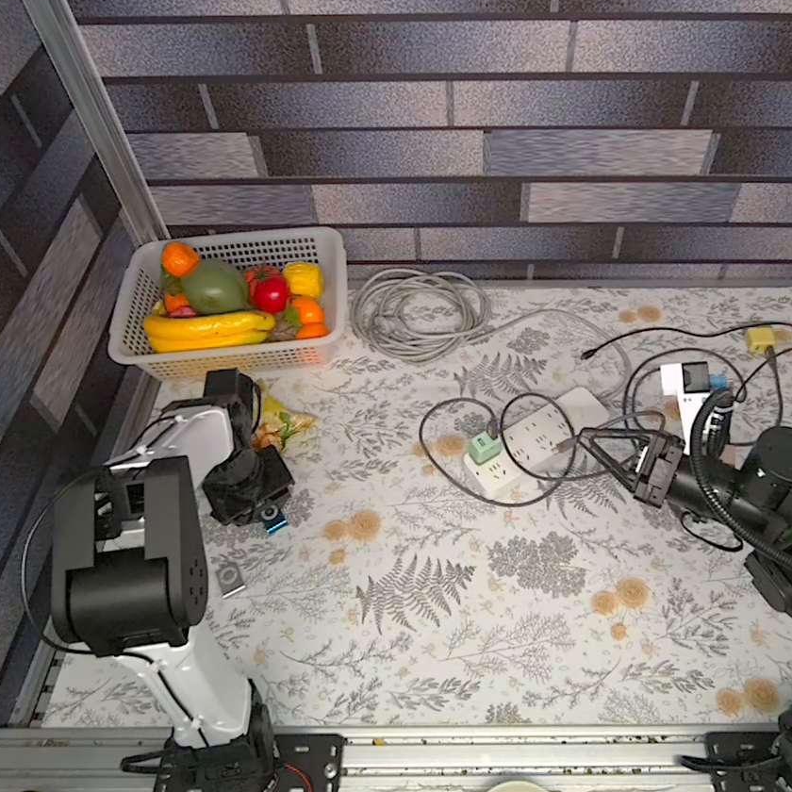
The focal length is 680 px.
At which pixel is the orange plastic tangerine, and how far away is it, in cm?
(181, 258), 110.7 cm
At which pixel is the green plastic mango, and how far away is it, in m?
(213, 287), 1.101 m
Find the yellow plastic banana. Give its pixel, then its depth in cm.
(173, 332), 107.4 cm
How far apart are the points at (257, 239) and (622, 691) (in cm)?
88.3
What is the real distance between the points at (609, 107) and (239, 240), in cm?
64.5
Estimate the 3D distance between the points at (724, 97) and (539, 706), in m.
0.866
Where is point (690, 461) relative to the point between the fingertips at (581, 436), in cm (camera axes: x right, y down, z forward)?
9.8, 1.8, -5.3
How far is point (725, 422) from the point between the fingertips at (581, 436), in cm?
14.5
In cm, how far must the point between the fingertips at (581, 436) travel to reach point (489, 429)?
23.6
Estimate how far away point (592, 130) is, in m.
1.049
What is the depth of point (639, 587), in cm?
89.2
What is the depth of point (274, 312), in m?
1.123
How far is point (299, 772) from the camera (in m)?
0.750
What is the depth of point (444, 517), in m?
0.956
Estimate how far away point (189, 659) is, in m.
0.535
